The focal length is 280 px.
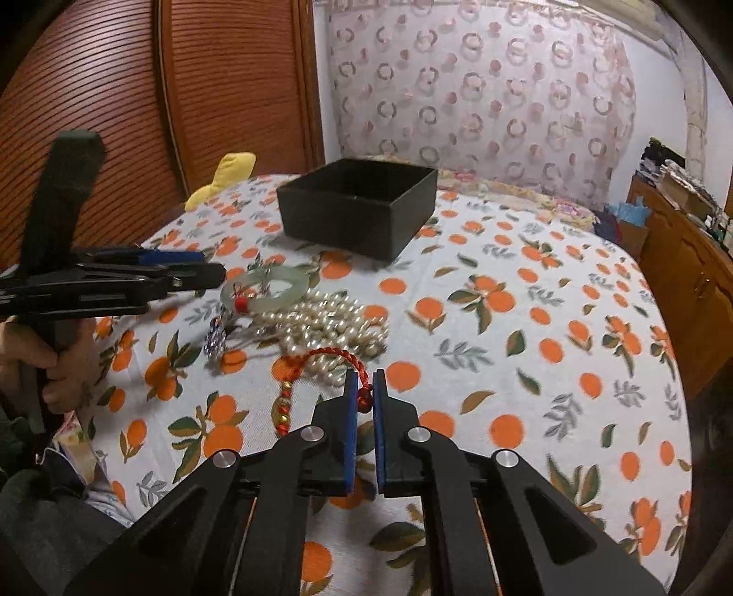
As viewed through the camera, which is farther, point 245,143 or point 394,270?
point 245,143

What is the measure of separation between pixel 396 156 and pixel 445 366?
2.225m

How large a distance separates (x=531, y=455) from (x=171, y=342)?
26.5 centimetres

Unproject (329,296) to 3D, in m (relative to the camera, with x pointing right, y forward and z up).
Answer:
(-0.027, 0.215, 0.010)

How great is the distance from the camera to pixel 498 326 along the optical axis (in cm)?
18.9

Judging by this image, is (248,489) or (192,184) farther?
(192,184)

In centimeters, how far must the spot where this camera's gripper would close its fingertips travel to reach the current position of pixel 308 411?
4.5

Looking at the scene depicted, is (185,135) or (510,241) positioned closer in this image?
(510,241)

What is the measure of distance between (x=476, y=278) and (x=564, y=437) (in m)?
0.149

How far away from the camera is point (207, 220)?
35.9 cm

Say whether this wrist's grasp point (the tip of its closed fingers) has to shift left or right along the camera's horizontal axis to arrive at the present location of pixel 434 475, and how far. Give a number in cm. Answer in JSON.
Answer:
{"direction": "right", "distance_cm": 1.6}

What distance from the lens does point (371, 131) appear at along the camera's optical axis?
193.2cm

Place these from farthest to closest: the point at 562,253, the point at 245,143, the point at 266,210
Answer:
the point at 245,143
the point at 266,210
the point at 562,253

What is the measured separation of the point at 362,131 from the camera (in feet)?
6.429

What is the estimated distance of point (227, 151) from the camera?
32.80 inches

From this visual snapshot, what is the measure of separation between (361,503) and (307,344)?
0.098 meters

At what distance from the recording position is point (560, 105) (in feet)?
3.835

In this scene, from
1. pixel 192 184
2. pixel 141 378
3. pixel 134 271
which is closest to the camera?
pixel 134 271

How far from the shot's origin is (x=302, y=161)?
4.108 feet

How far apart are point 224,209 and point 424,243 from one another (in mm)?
312

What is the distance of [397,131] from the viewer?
185.5 centimetres

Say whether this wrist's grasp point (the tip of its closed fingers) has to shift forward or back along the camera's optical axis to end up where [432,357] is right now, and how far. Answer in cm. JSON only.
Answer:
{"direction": "forward", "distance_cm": 4.6}

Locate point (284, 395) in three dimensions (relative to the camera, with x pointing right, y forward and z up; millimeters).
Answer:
(-48, 159, -51)

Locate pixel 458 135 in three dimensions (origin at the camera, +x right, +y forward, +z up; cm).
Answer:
(68.4, 168.8, 126.4)

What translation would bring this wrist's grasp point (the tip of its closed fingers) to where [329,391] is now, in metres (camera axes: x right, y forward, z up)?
(-0.022, 0.032, -0.012)

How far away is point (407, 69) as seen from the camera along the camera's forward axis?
57.99 inches

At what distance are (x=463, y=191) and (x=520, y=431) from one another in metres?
1.196
